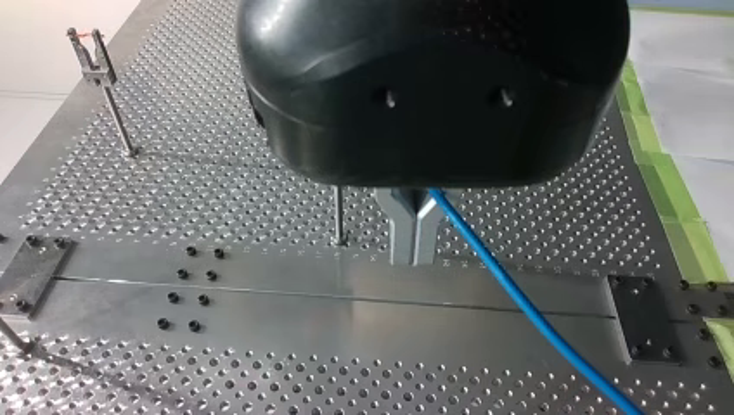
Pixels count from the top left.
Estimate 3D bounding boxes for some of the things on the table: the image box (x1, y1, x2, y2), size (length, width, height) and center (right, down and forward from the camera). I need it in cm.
metal post: [332, 185, 346, 246]; [1.6, 1.3, 7.2]; [-3.0, 1.2, 57.7] cm

